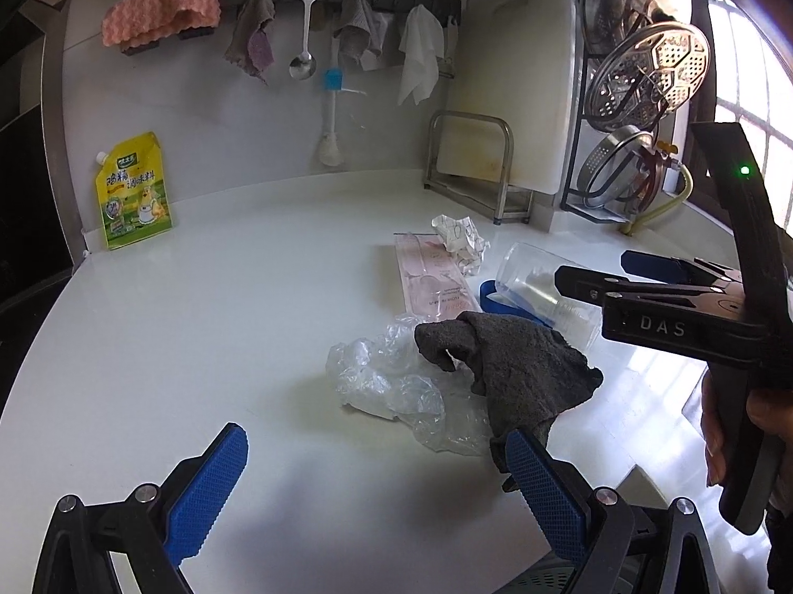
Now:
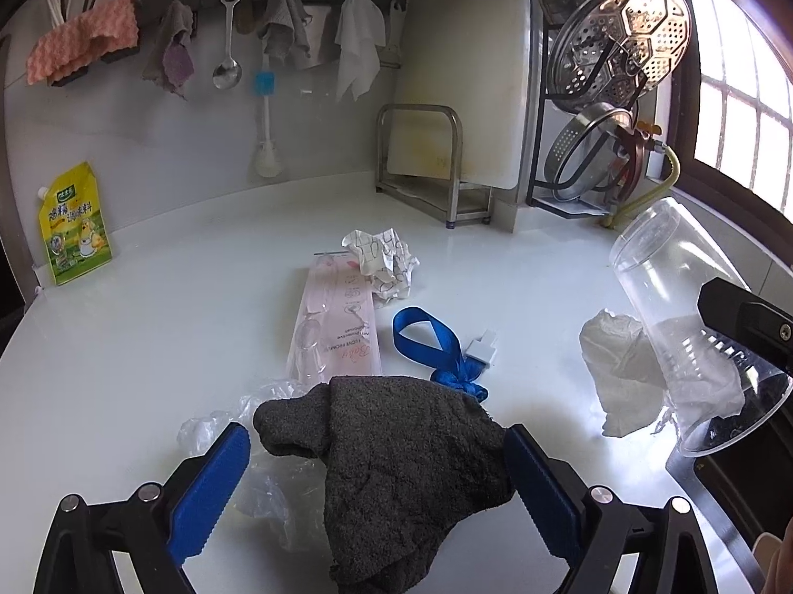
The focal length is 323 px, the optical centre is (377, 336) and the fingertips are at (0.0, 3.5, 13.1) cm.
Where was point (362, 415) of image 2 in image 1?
[497, 332]
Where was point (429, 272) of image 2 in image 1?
[490, 256]
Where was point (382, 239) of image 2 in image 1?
[463, 224]
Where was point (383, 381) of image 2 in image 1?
[500, 315]
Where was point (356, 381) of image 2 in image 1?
[483, 313]
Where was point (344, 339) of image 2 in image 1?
[445, 296]
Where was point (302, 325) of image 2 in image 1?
[409, 284]
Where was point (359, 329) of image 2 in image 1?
[458, 289]
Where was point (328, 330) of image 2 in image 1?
[431, 288]
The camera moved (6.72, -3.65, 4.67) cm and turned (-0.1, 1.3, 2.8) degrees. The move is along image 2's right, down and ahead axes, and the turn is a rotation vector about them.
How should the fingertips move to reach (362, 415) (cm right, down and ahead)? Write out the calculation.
In image 1: (497, 332)
Lens distortion: small
With the camera's turn undone = (497, 332) rotated by (0.1, -1.3, -2.8) degrees = (488, 326)
Parallax in x = 488 - 362 = 126 px
Pixels from centre = 488 - 377 = 111 px
Depth = (focal length * move right - pixels from centre * move ahead) / parallax = (323 * 6.72 - 111 * 4.67) / 126 = (2170.56 - 518.37) / 126 = 1652.19 / 126 = 13.1 cm
Right of the camera = (x - centre x) * depth / focal length = (362 - 377) * 13.1 / 323 = -0.6 cm
Down from the camera = (y - centre y) * depth / focal length = (415 - 336) * 13.1 / 323 = 3.2 cm
From the fingertips = (right, down, depth) - fingertips = (-0.6, 3.2, 13.1) - (0.0, 3.5, 13.1) = (-0.6, -0.3, 0.0) cm
Between the fingers? yes
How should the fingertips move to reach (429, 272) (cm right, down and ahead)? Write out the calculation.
In image 1: (490, 256)
Lens distortion: too large to triangulate
Estimated depth: about 31.9 cm
Right of the camera = (x - centre x) * depth / focal length = (429 - 377) * 31.9 / 323 = 5.1 cm
Down from the camera = (y - centre y) * depth / focal length = (272 - 336) * 31.9 / 323 = -6.3 cm
From the fingertips = (right, down, depth) - fingertips = (5.1, -6.3, 31.9) - (0.0, 3.5, 13.1) = (5.1, -9.8, 18.8) cm
Between the fingers? no
